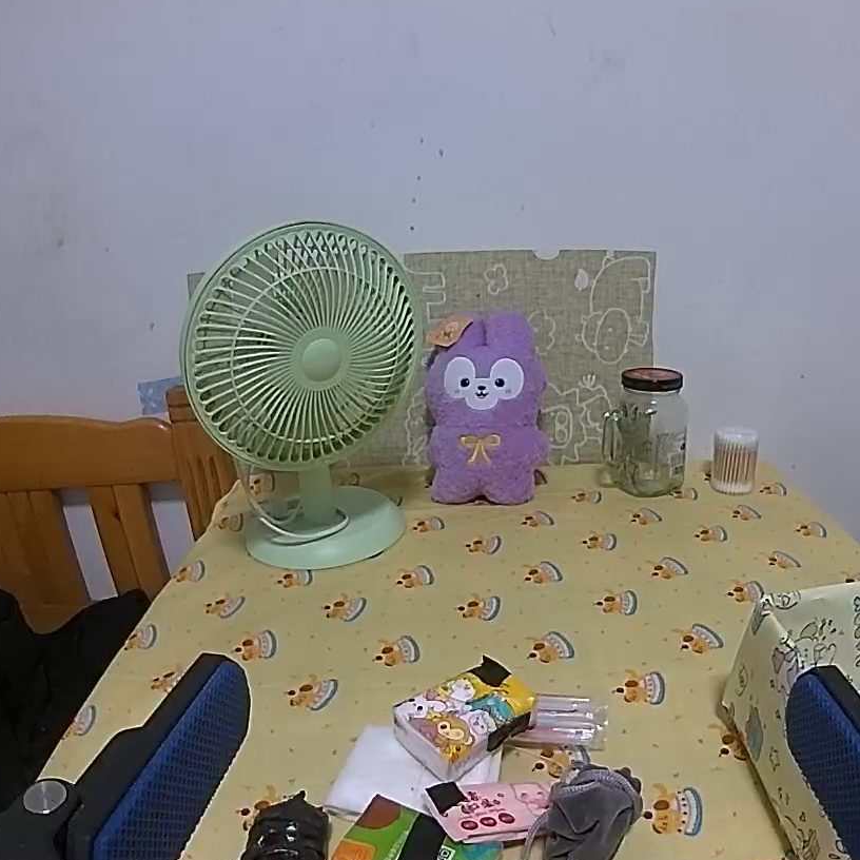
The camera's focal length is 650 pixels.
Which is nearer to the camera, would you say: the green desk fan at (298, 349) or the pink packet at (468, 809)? the pink packet
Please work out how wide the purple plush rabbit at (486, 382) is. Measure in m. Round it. 0.12 m
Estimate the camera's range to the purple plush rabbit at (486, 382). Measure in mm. 726 mm
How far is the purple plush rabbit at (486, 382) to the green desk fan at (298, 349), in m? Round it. 0.27 m
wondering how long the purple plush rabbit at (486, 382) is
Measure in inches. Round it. 8 in
